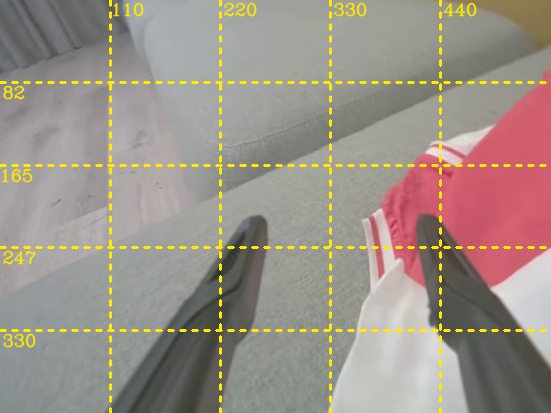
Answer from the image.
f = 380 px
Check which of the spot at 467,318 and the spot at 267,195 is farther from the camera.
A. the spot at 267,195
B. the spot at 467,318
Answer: A
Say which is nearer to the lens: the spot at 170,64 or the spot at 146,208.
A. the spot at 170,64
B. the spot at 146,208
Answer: A
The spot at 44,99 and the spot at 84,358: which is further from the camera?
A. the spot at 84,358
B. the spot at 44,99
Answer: B
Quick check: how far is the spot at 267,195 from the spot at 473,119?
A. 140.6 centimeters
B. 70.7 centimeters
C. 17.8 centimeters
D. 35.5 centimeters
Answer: C
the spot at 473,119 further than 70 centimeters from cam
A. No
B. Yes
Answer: A
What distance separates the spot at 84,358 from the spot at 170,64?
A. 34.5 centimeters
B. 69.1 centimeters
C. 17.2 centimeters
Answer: B
